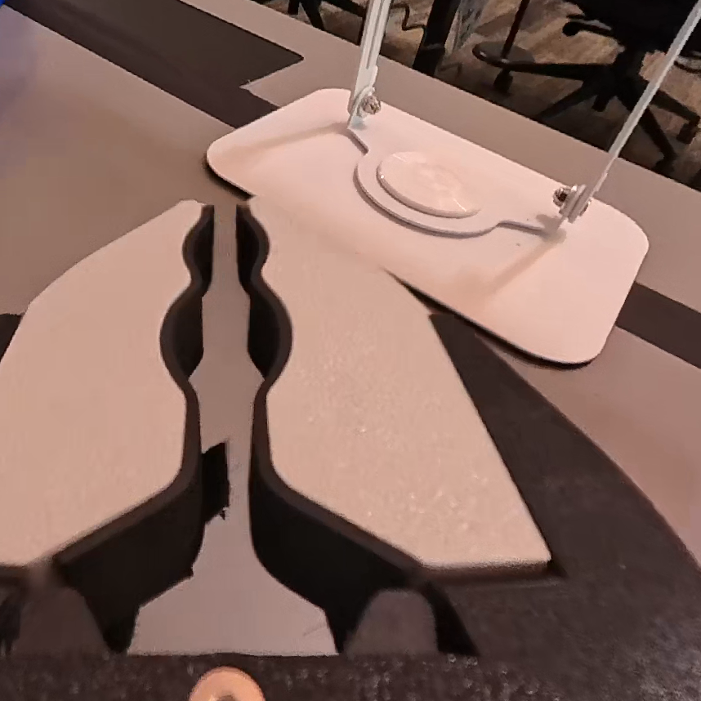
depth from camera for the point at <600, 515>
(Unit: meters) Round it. The point at <600, 515> sits about 0.08 meters away.
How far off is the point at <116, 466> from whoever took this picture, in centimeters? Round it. I'd estimate 7 centimeters.
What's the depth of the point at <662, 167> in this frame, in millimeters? 2130 millimeters.
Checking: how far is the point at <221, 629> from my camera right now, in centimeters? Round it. Looks like 20 centimeters.
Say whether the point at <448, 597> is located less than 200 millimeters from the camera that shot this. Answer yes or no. Yes.
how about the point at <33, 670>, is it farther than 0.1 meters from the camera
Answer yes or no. No.
